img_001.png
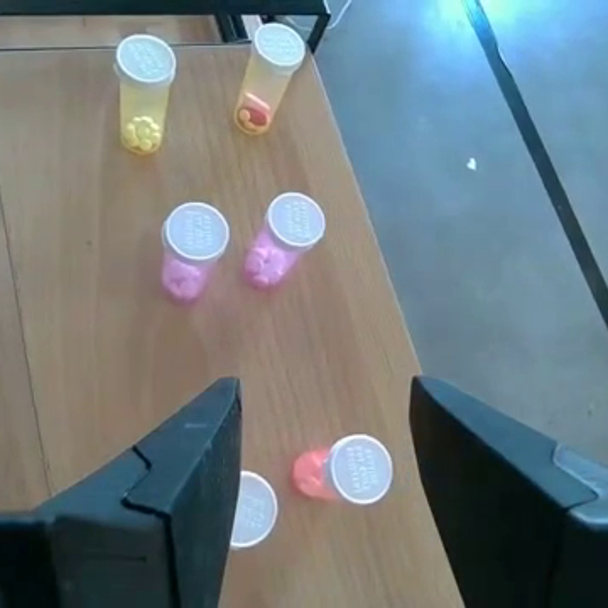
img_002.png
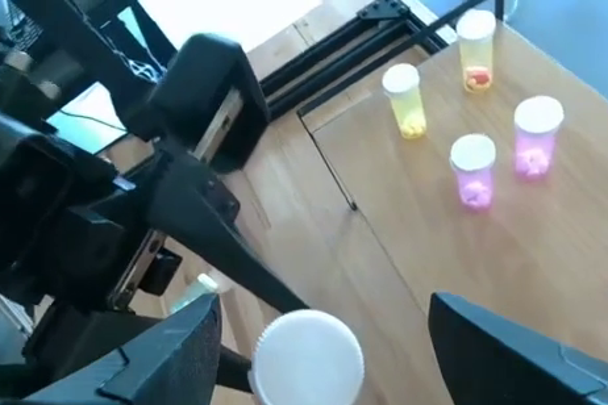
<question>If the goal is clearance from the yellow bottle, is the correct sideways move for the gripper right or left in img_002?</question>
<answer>left</answer>
